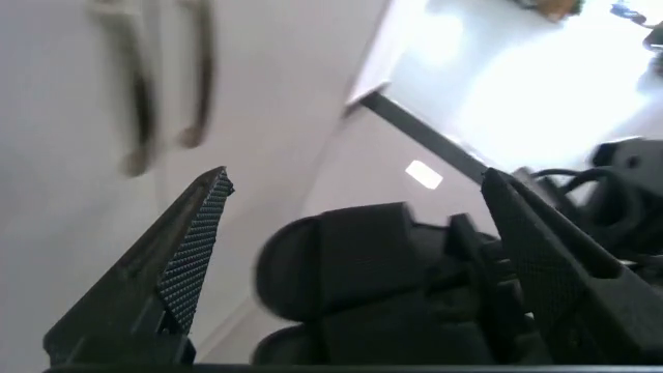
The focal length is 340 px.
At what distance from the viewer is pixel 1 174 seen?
15.5 cm

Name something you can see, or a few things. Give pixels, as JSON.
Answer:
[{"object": "black slippers", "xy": [363, 269]}, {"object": "handles", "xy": [135, 93]}]
